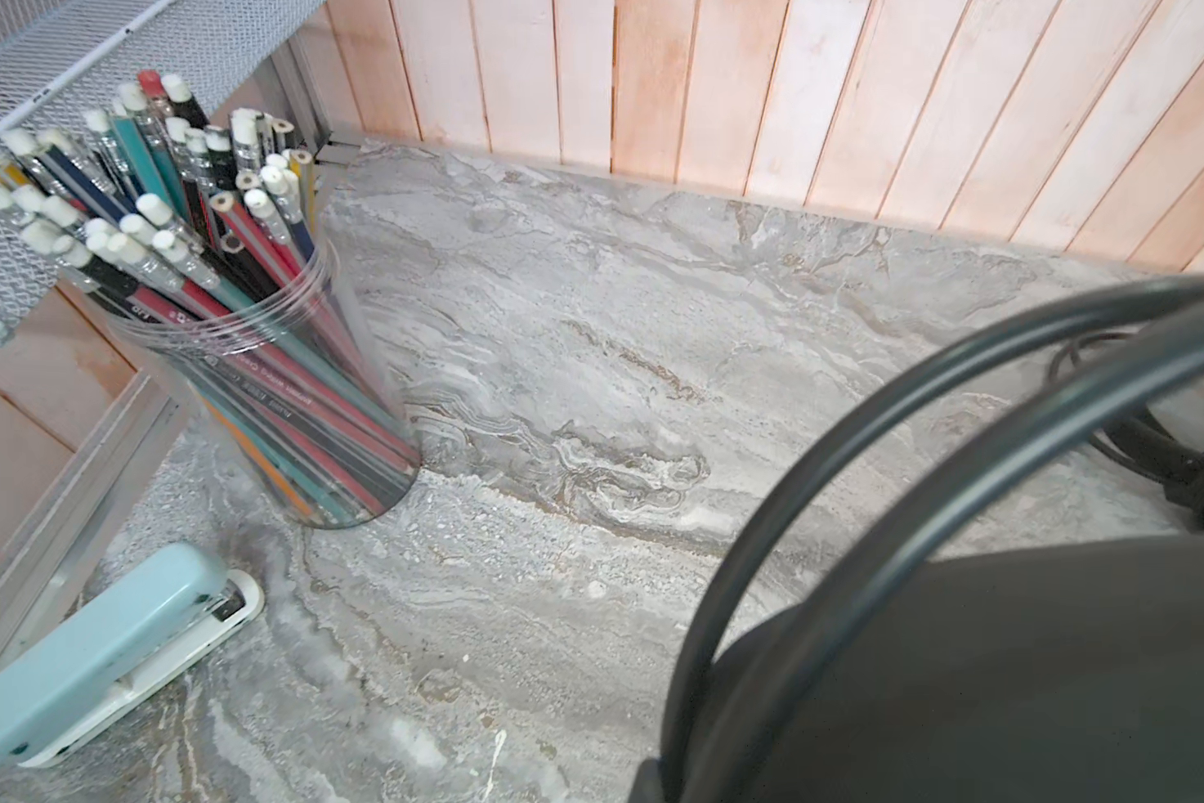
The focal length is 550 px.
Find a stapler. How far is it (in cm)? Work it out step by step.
Position in the image: (96, 663)
Endpoints: (69, 618), (135, 707)
Span in the image = √((135 − 69)² + (707 − 618)²) = 111 px
Real span ≈ 4.9 cm
Distance = focal length × real span / span in the image = 550 × 4.9 / 111 = 24.3 cm
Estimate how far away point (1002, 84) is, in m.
0.480
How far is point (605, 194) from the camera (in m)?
0.506
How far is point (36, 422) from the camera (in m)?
0.340
